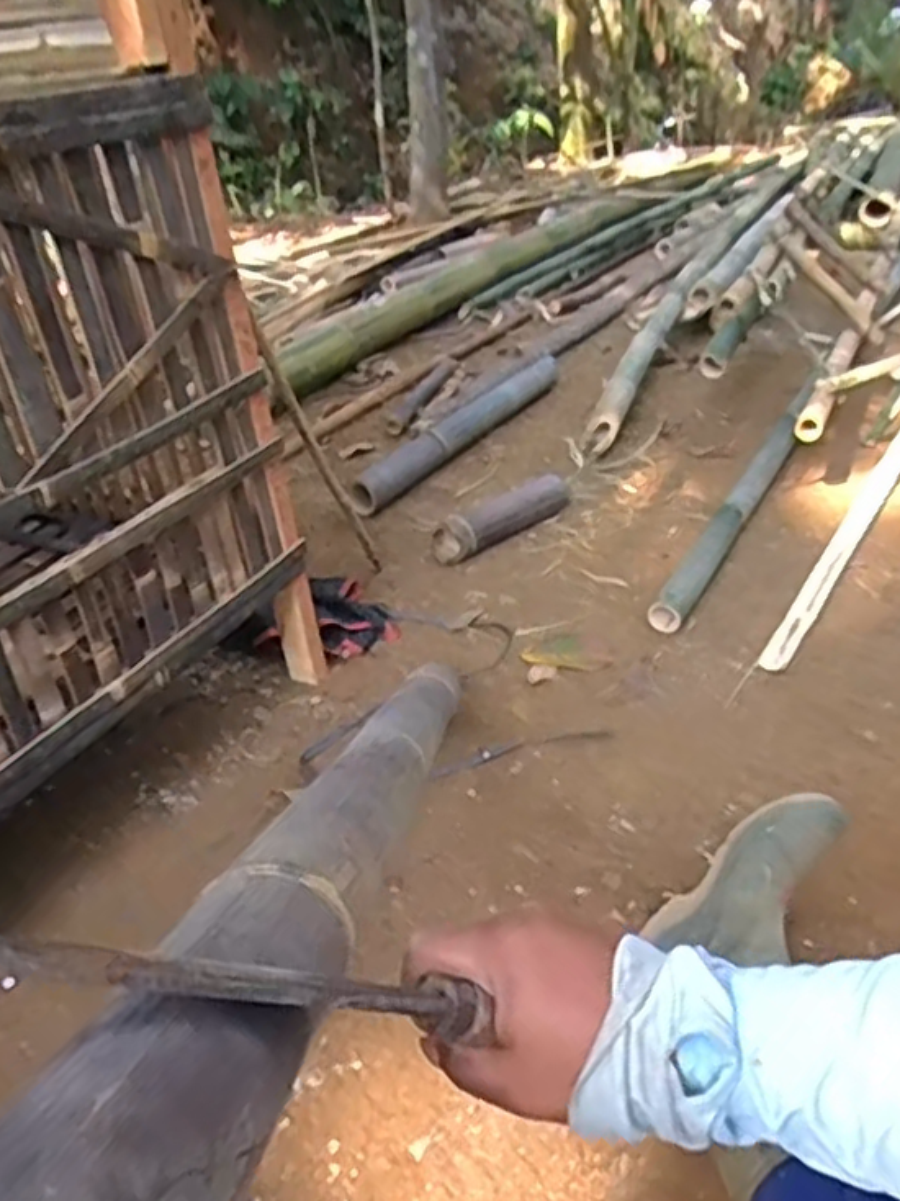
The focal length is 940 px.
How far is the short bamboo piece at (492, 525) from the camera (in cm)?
187.3
